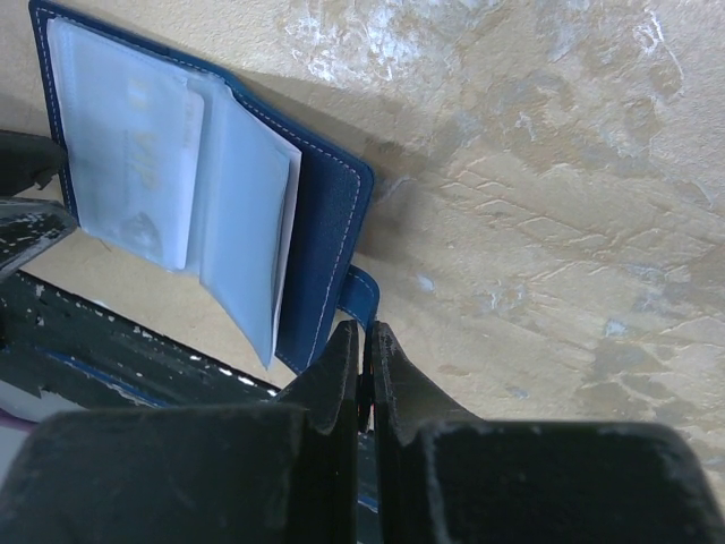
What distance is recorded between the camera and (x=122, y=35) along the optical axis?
0.166 meters

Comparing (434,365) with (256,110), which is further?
(434,365)

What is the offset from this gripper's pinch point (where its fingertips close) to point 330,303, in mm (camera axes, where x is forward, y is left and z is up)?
(15, 14, 9)

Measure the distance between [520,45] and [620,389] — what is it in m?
0.142

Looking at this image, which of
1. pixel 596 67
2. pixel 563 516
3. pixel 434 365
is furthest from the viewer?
pixel 434 365

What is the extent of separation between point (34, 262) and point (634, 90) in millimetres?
314

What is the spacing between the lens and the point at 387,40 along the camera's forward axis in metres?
0.142

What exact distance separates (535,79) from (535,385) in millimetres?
128

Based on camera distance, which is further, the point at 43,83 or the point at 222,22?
the point at 43,83

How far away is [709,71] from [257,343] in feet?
0.578

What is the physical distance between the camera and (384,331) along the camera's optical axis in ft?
0.438

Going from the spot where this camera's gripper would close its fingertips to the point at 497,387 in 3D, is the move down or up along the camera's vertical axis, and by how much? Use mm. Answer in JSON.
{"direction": "down", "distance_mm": 32}

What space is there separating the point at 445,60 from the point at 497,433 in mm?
134

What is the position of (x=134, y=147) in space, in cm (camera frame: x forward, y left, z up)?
(18.2, 9.8, 5.4)

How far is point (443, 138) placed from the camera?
0.502 ft

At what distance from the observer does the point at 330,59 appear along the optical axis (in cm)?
15.0

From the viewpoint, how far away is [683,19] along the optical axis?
117mm

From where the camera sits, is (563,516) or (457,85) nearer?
(563,516)

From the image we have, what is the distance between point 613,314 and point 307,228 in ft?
0.392

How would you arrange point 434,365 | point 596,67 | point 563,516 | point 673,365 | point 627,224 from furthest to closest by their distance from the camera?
1. point 434,365
2. point 673,365
3. point 627,224
4. point 596,67
5. point 563,516

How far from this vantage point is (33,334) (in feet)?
0.990

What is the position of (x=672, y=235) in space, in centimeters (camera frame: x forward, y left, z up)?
(14.7, -10.0, 1.5)

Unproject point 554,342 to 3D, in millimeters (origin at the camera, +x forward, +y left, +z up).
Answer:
(184, -76, -26)

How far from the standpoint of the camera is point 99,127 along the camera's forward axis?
0.181 metres

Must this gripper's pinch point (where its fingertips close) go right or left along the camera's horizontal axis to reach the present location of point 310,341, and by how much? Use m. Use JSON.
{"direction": "left", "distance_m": 0.023}

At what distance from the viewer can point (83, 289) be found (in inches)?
10.39

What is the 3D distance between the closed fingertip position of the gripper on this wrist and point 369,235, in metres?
0.049
